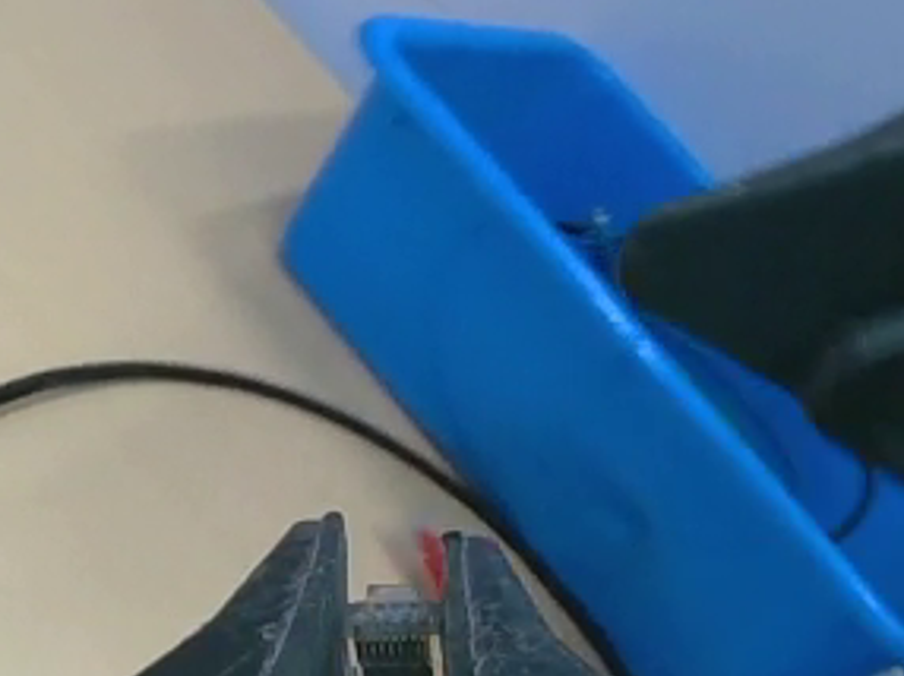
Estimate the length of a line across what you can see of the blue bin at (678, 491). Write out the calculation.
True size ≈ 33.9 cm
Opposite edges: (373, 77), (880, 670)
Size in the image = √((880 - 373)² + (670 - 77)²) = 780 px
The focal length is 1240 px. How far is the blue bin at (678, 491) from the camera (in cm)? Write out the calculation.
Distance = focal length × true size / size in the image = 1240 × 33.9 / 780 = 53.9 cm
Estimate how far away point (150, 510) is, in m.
0.45
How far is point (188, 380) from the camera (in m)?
0.51
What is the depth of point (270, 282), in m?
0.60
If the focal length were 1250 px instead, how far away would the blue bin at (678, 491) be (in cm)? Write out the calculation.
Distance = focal length × true size / size in the image = 1250 × 33.9 / 780 = 54.3 cm
